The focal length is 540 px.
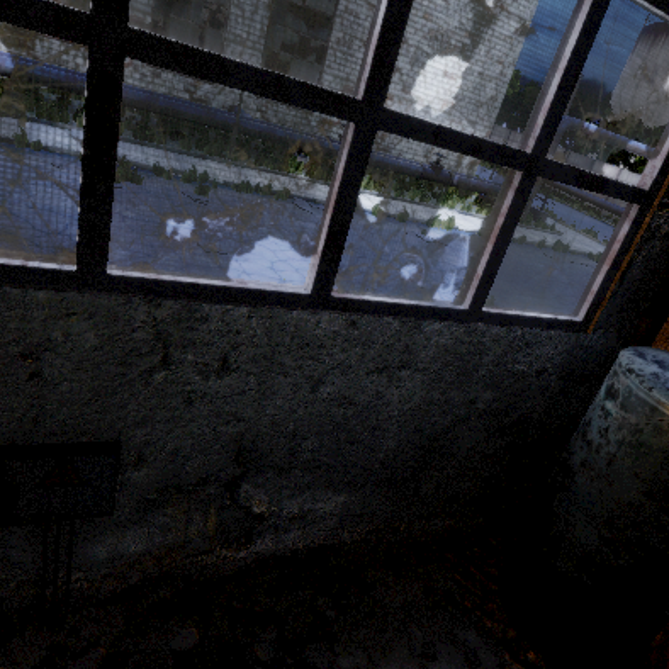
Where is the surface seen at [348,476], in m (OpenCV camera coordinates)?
(0.13, 1.19, 4.52)

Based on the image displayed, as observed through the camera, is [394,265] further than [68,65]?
No

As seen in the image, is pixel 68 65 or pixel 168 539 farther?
pixel 68 65

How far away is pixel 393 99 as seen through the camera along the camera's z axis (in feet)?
90.2

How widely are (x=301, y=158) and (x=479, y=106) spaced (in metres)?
12.4

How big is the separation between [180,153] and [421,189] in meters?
11.4

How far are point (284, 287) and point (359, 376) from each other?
92 centimetres

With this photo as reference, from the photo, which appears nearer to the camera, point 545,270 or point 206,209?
point 206,209

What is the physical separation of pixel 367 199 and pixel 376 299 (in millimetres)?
18222

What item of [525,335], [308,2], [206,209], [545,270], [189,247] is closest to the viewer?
[525,335]

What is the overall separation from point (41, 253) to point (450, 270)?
33.3 ft

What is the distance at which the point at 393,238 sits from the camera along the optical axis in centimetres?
1699

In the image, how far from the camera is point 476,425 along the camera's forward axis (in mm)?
4815

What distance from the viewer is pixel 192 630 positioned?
420cm

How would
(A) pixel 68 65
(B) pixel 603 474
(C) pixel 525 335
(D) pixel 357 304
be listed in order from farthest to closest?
(A) pixel 68 65 > (C) pixel 525 335 > (B) pixel 603 474 > (D) pixel 357 304

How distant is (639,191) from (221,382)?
3.52 m

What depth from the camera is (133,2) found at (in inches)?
872

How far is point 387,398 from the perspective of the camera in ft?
13.9

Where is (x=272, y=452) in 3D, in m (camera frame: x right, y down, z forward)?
(-0.45, 0.88, 4.07)

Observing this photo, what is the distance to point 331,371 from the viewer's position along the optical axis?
12.8 feet

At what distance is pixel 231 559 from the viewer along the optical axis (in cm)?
450

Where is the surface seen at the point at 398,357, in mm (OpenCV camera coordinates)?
(490, 174, 4050)

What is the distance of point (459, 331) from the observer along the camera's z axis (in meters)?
4.15
